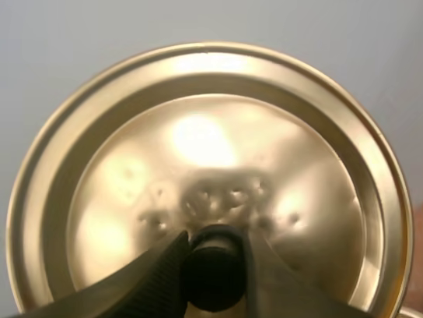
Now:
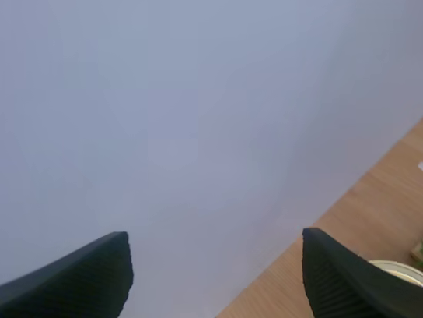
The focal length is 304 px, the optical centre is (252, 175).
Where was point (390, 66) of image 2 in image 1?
[417, 135]
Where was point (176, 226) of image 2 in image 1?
hidden
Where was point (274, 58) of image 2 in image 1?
hidden
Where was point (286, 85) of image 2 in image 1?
hidden
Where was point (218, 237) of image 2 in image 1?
hidden
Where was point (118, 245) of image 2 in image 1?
on the gripper
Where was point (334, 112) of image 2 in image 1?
hidden
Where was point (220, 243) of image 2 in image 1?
hidden
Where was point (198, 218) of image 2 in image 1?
hidden
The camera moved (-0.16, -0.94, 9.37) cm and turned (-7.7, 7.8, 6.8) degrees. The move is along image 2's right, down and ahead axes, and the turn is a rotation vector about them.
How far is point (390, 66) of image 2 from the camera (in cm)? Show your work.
Same point in image 1: (417, 135)
Lens distortion: small
With the camera's turn undone = (417, 135) rotated by (7.7, -7.8, -6.8) degrees = (363, 80)
Parallax in x = 363 - 390 = -27 px
Pixels from centre = 363 - 252 = 111 px
Depth = (focal length * move right - pixels from centre * move ahead) / parallax = (304 * (-0.16) - 111 * 9.37) / (-27) = (-48.64 - 1040.07) / (-27) = -1088.71 / (-27) = 40.3 cm
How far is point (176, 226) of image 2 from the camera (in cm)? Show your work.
Same point in image 1: hidden, so can't triangulate
Depth by eye ≈ 35.4 cm
